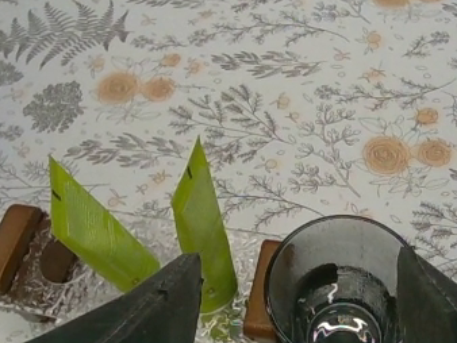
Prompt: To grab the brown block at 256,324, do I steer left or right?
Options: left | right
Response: left

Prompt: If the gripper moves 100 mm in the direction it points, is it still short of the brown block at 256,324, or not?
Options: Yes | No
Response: No

